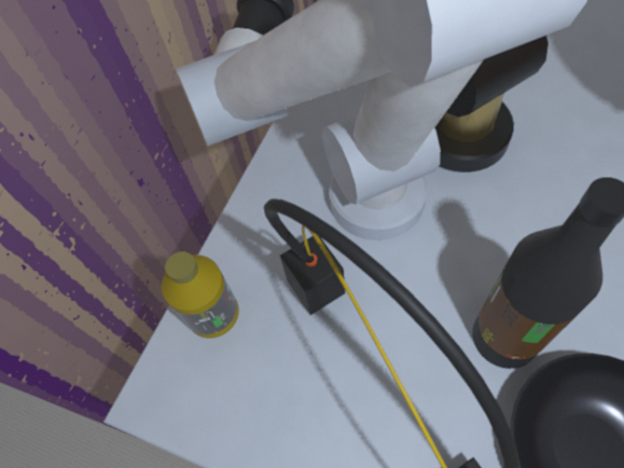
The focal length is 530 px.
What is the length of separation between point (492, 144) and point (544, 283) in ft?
1.06

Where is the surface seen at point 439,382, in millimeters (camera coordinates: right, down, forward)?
(144, 167, 596)

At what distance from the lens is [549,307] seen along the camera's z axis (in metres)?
0.44

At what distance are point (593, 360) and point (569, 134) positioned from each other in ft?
1.12

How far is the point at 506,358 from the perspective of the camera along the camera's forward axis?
56.8cm

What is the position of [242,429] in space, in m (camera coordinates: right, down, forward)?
(-0.077, 0.215, 0.590)

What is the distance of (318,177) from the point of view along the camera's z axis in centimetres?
74.4

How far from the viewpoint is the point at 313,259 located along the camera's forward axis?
1.938ft

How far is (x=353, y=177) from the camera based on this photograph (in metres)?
0.58

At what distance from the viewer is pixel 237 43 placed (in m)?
0.64

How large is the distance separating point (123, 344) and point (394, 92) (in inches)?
32.55

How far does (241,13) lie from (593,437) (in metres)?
0.64

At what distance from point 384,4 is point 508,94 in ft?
1.73

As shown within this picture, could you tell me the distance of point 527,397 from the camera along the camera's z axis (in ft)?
1.82

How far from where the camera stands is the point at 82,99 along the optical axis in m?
0.75

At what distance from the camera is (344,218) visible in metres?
0.67

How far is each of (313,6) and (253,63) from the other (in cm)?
10.2

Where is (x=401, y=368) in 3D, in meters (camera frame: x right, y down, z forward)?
(0.102, 0.154, 0.607)
